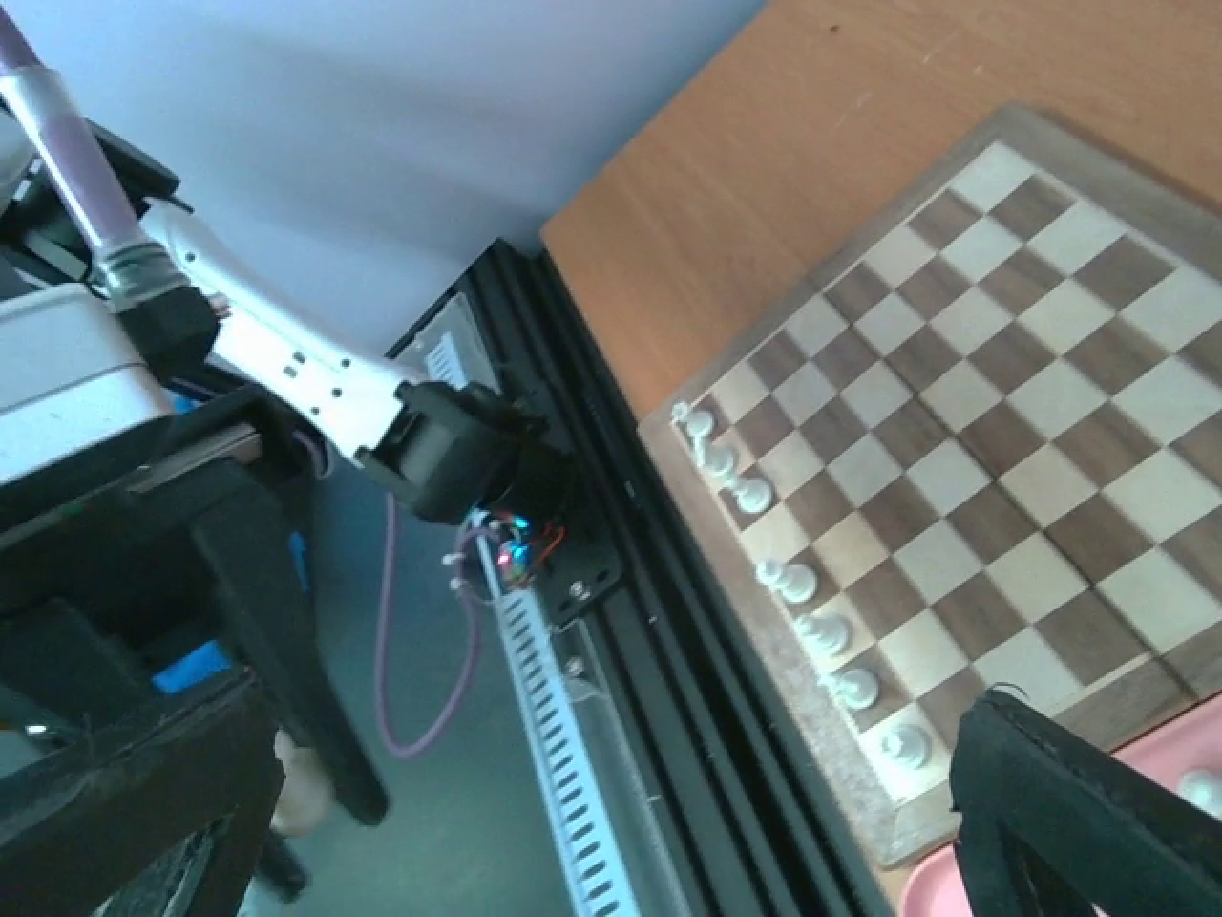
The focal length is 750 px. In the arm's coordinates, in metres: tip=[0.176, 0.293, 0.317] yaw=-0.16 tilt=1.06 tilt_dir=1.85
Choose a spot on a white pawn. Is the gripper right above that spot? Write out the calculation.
White pawn: pixel (795, 581)
Going straight down, the gripper lands at: (1061, 798)
Gap right in the image ≈ -0.094 m
Gap up in the image ≈ 0.102 m
Image right, in the arm's axes = (cos(yaw), sin(yaw)) = (cos(-0.16), sin(-0.16)) = (0.987, -0.159)
Image up, in the arm's axes = (-sin(yaw), cos(yaw)) = (0.159, 0.987)
Move = gap right · image right + gap up · image up = -0.094 · (0.987, -0.159) + 0.102 · (0.159, 0.987) = (-0.077, 0.116) m
Target = tip + move = (0.176, 0.293) + (-0.077, 0.116) = (0.099, 0.409) m
Distance to move = √((-0.077)² + 0.116²) = 0.139 m
Lined up (within 0.02 m)? 0.139 ≥ 0.02, so no
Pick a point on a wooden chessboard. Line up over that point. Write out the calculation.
Wooden chessboard: pixel (978, 405)
Going straight down, the gripper lands at: (1061, 798)
Gap right in the image ≈ 0.007 m, after correcting for the viewing angle (in raw pixels, the point is left of the landing spot)
Gap up in the image ≈ 0.173 m
Image right, in the arm's axes = (cos(yaw), sin(yaw)) = (cos(-0.16), sin(-0.16)) = (0.987, -0.159)
Image up, in the arm's axes = (-sin(yaw), cos(yaw)) = (0.159, 0.987)
Move = gap right · image right + gap up · image up = 0.007 · (0.987, -0.159) + 0.173 · (0.159, 0.987) = (0.034, 0.170) m
Target = tip + move = (0.176, 0.293) + (0.034, 0.170) = (0.210, 0.463) m
Distance to move = √(0.034² + 0.170²) = 0.173 m
Lined up already (within 0.02 m)? 0.173 ≥ 0.02, so no
